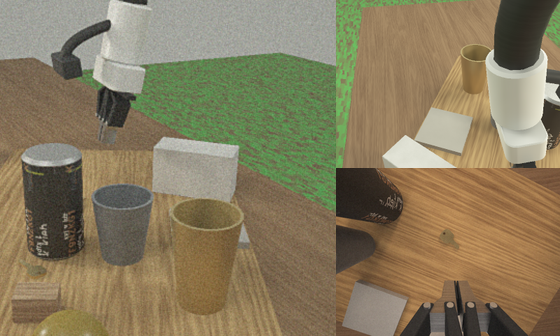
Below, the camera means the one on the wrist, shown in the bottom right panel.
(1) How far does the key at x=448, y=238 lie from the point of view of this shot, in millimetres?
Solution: 178 millimetres
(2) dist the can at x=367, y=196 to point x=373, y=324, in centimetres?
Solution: 21.7 centimetres
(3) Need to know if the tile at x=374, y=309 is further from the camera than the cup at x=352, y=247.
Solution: Yes
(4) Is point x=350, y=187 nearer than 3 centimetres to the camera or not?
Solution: No
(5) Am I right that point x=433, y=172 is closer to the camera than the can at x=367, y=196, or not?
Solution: No
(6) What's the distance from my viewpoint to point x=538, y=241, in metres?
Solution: 0.184 metres
